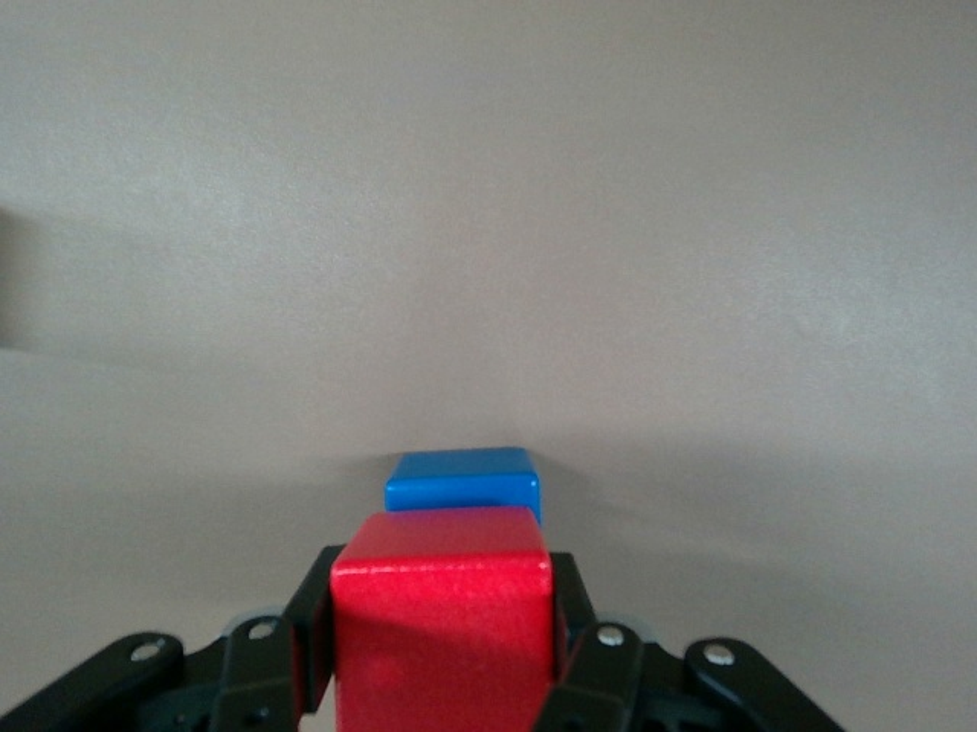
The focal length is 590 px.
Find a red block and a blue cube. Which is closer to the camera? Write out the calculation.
Red block: at (443, 612), depth ≈ 13.2 cm
Blue cube: at (463, 479), depth ≈ 19.0 cm
Depths: 13.2 < 19.0
Closer to the camera: red block
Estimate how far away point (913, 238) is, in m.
0.235
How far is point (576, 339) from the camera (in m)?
0.233
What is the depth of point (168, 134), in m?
0.224
